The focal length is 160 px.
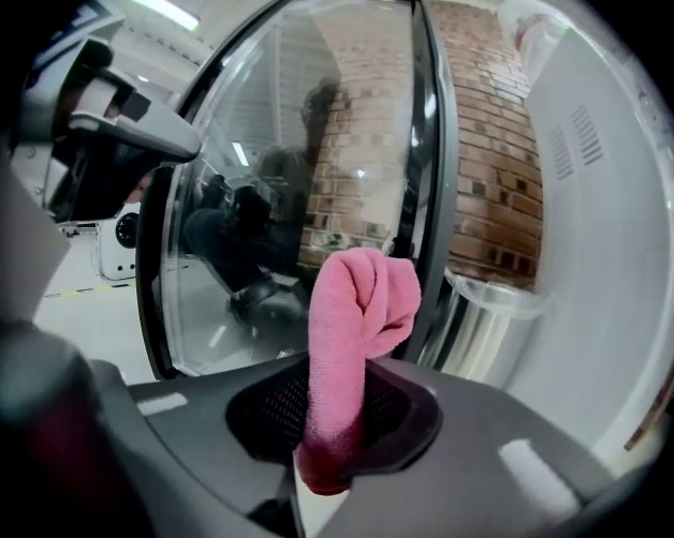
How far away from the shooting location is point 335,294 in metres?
0.089

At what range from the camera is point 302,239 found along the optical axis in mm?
554

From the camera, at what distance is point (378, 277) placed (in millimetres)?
95

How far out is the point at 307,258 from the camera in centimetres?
55.1

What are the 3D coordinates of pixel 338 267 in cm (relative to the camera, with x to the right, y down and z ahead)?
(0.1, -0.1, 9.6)

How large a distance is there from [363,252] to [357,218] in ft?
1.365

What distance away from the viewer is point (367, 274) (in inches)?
3.73

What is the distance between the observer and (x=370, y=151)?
457 millimetres

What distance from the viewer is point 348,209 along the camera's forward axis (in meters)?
0.497

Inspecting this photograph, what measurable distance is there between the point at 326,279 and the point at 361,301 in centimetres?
2.4

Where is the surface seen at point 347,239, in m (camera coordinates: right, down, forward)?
(0.032, -0.093, 0.503)

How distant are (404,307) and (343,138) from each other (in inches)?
24.38

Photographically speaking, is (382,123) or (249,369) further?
(382,123)

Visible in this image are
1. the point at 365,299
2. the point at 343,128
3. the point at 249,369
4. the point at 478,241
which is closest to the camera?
the point at 249,369

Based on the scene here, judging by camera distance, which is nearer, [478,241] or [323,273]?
[323,273]

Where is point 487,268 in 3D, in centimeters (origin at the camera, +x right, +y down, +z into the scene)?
(43.0, -0.4, 36.2)

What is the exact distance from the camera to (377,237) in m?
0.469

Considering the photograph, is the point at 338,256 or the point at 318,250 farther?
the point at 318,250

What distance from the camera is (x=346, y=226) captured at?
1.646 ft

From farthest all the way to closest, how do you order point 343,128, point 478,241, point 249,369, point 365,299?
point 343,128 > point 478,241 > point 365,299 > point 249,369

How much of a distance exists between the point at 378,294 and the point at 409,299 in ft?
0.081

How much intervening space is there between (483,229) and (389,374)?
0.521m
